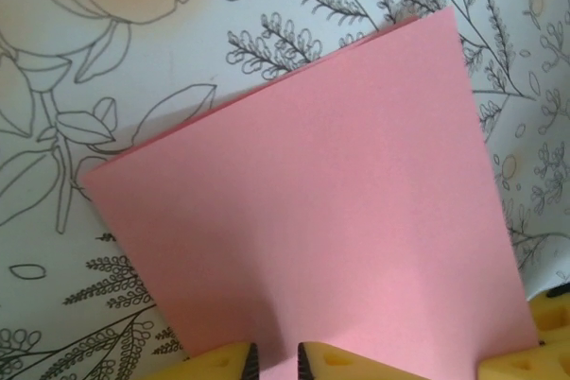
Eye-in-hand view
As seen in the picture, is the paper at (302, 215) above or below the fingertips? above
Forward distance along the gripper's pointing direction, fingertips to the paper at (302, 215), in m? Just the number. 0.011
